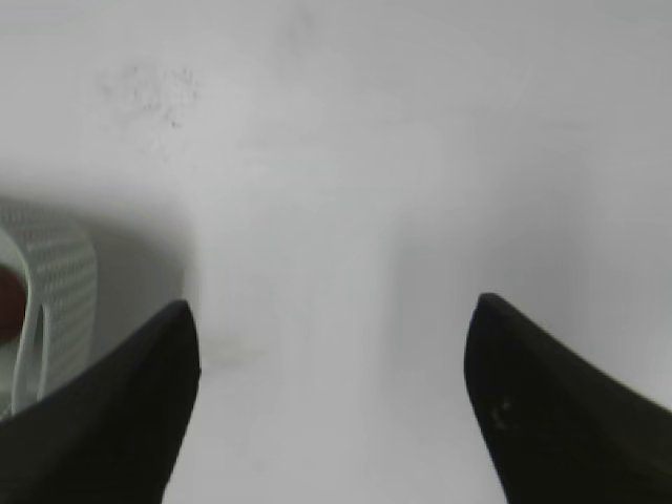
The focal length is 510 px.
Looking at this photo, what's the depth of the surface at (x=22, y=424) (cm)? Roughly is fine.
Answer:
7 centimetres
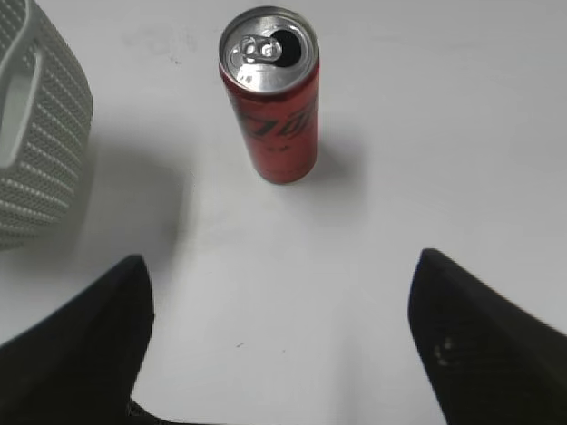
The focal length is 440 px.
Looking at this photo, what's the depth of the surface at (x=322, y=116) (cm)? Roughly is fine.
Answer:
38 centimetres
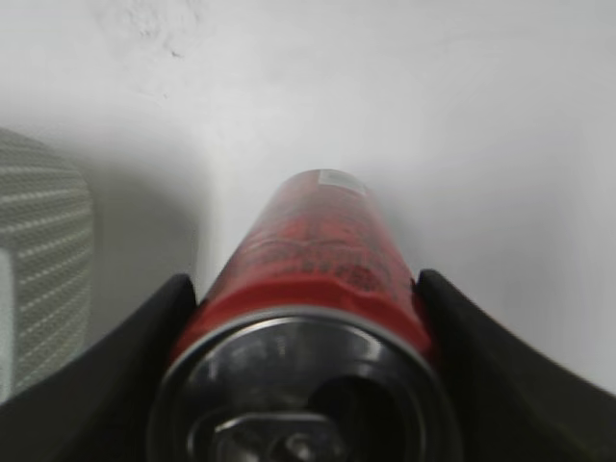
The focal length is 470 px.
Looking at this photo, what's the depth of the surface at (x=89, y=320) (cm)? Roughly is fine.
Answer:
32 centimetres
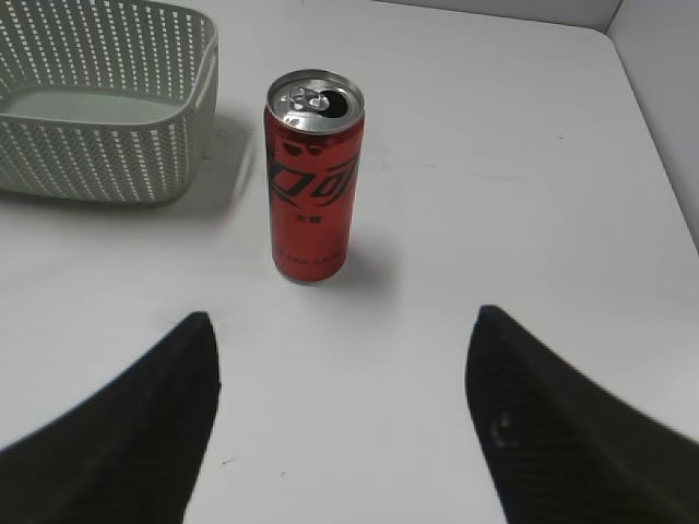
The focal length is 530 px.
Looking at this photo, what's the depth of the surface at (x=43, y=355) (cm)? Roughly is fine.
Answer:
34 centimetres
